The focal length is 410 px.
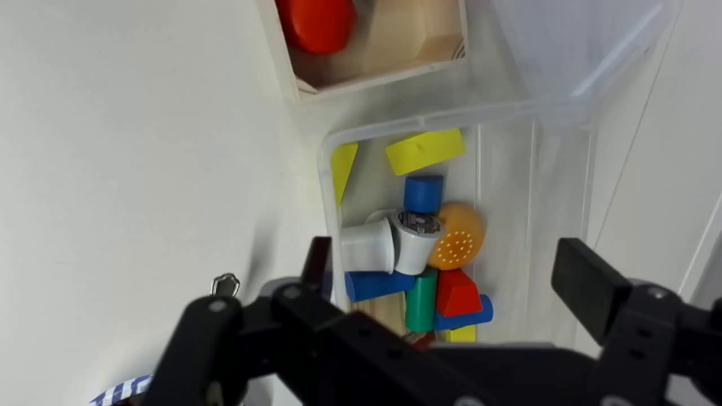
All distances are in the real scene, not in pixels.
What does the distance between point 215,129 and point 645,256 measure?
52.0cm

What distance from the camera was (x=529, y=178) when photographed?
16.86 inches

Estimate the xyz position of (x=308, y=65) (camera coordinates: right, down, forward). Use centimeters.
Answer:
(-4.3, -10.8, 31.8)

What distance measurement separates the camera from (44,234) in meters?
0.31

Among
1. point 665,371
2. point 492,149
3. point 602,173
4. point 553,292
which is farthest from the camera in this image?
point 553,292

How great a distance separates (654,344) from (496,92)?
1.074ft

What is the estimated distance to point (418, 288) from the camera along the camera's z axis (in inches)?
15.55

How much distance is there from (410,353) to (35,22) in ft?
1.06

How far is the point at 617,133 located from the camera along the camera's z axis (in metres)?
0.44

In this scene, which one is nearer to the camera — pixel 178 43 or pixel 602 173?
pixel 178 43

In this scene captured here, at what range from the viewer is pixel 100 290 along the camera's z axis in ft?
1.10

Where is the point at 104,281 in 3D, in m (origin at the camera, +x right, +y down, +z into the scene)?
(-0.210, 0.062, 0.335)

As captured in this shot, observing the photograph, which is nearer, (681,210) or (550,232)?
(550,232)

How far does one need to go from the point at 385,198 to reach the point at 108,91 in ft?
0.77

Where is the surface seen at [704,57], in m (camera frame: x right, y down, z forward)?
(0.360, -0.156, 0.438)

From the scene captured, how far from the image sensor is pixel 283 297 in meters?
0.11

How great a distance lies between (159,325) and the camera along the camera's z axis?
36.4cm

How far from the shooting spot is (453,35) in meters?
0.30

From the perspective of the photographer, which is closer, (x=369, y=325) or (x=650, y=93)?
(x=369, y=325)

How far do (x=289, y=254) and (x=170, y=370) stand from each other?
0.963 ft

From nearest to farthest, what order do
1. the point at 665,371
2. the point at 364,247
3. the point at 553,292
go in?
the point at 665,371 → the point at 364,247 → the point at 553,292

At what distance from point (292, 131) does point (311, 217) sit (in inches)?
3.15

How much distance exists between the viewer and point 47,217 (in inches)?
12.06
